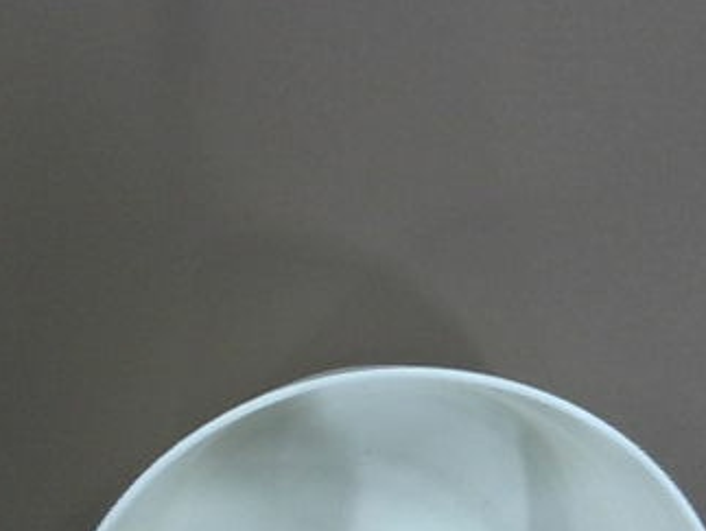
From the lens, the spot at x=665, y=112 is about 8.1 inches away.
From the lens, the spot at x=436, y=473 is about 8.3 inches away.
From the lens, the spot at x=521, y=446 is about 8.3 inches away.
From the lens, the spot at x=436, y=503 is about 8.4 inches away.
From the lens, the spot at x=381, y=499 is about 8.3 inches away.
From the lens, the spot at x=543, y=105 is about 8.0 inches away.
